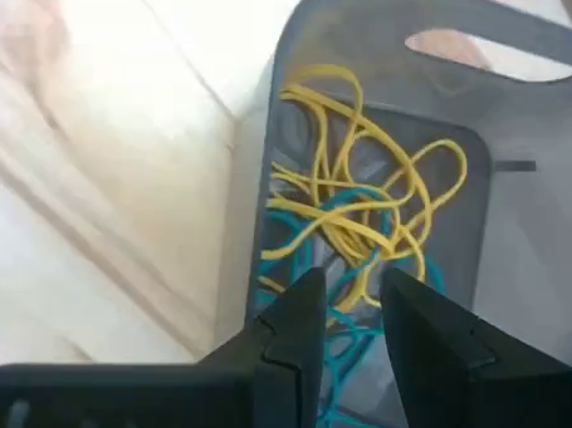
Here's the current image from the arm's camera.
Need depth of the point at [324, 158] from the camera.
169 millimetres
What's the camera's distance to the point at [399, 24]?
169 millimetres
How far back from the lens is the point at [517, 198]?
195 millimetres
